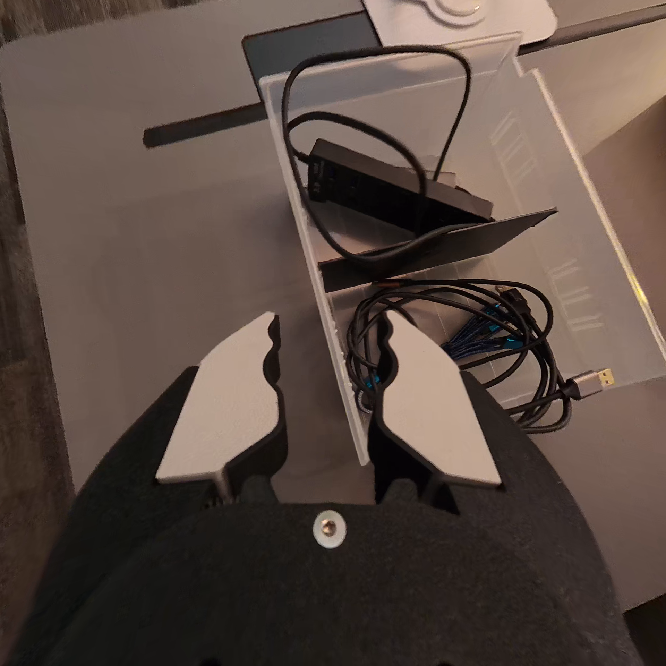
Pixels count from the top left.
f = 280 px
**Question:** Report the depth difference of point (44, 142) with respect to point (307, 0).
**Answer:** -4.7 centimetres

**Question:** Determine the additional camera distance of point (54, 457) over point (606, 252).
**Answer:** 72.0 centimetres

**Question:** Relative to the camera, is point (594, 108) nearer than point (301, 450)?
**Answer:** no

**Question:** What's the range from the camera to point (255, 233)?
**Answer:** 29.5 centimetres

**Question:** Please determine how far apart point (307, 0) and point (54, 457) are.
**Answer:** 133.8 centimetres

